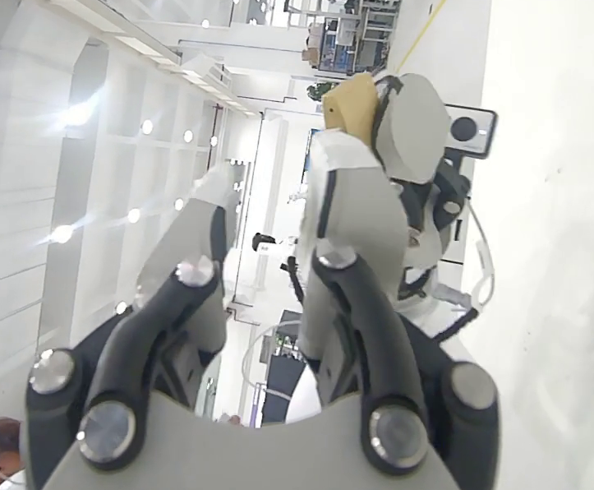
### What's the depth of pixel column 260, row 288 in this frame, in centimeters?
Roughly 724.7 centimeters

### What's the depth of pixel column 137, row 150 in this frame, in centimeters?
Roughly 574.7 centimeters

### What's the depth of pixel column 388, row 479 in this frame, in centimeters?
Roughly 7.2 centimeters

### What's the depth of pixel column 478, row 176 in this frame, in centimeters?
Roughly 60.8 centimeters

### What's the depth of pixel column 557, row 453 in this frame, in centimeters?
Roughly 38.5 centimeters

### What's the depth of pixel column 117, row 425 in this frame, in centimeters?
Roughly 7.1 centimeters

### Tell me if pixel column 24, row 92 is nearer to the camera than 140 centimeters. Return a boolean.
False

